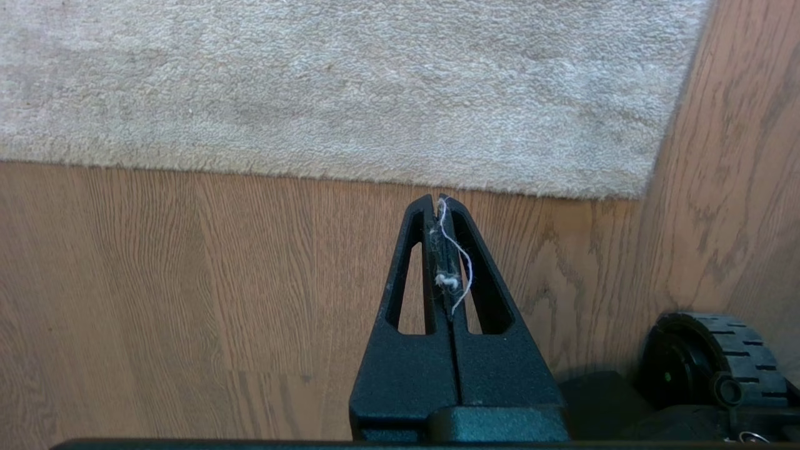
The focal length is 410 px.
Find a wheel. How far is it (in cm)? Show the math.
Pixel: (709, 366)
Edges: (641, 361), (774, 358)
Size in pixels = sqrt((774 - 641)^2 + (361 - 358)^2) = 133 px
Real size ≈ 13.8 cm
Depth = focal length * real size / size in pixels = 410 * 13.8 / 133 = 42.5 cm
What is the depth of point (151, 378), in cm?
58.1
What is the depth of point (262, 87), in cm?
39.2
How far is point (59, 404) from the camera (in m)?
0.62
